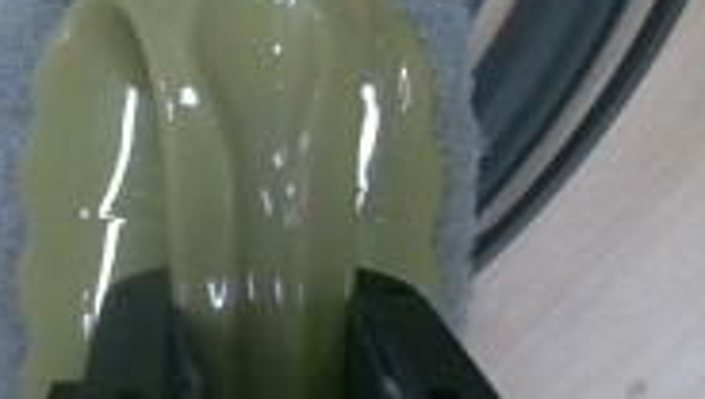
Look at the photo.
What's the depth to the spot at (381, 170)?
About 0.106 m.
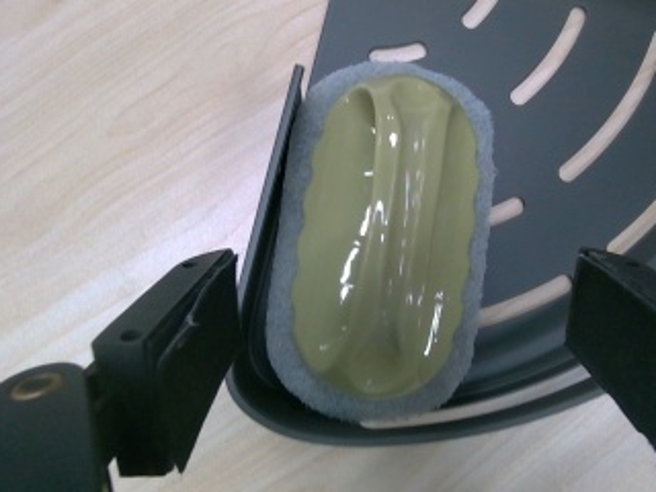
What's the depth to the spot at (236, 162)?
About 0.192 m.
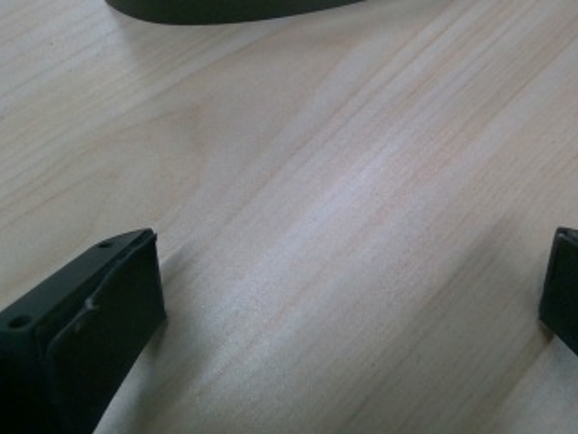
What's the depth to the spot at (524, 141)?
About 0.112 m.
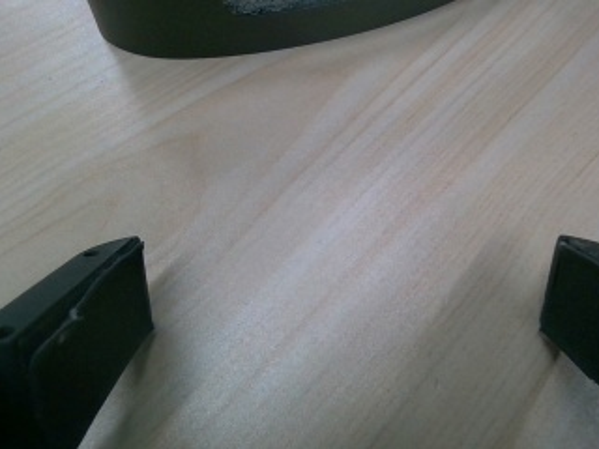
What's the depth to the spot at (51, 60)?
About 0.136 m.
